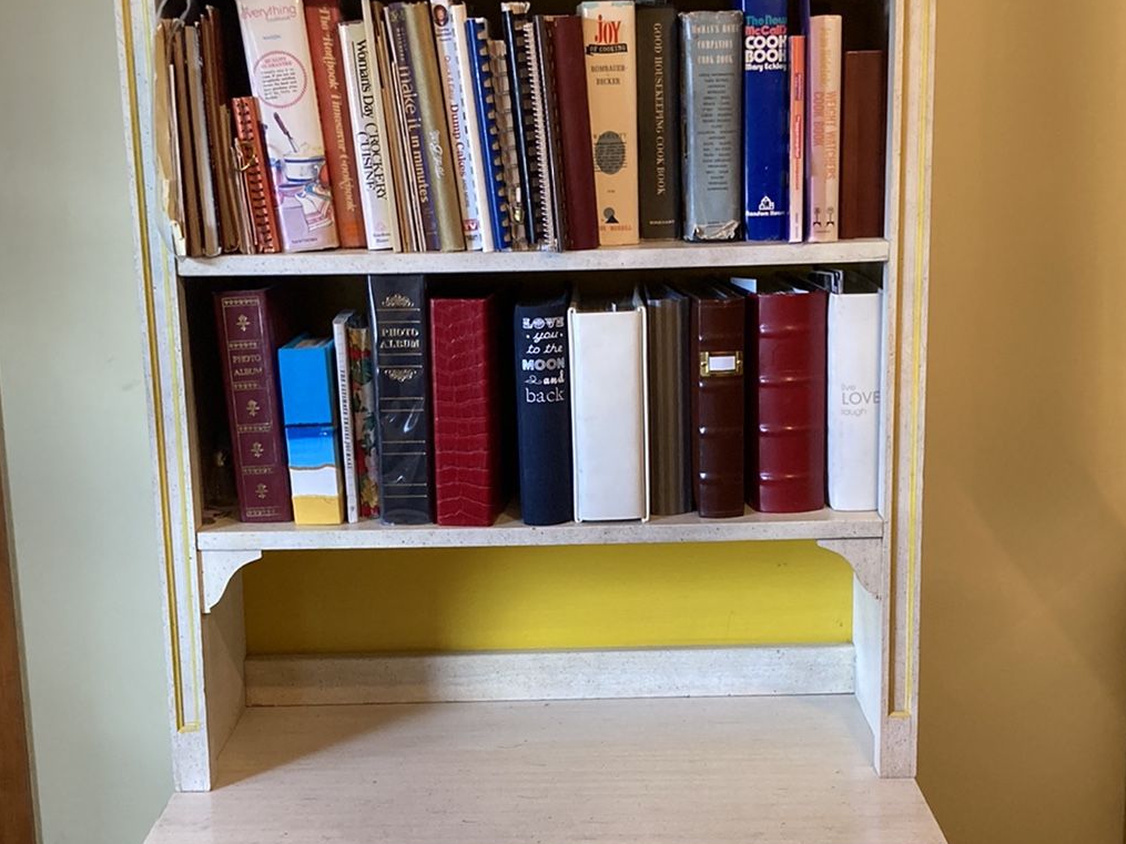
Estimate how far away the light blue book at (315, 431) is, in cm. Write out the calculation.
Edges: (303, 337), (318, 526)
Real span: about 20.7 cm
Apparent span = sqrt((318 - 303)^2 + (526 - 337)^2) = 190 px
Focal length: about 1660 px
Depth = focal length * real span / apparent span = 1660 * 20.7 / 190 = 180.9 cm
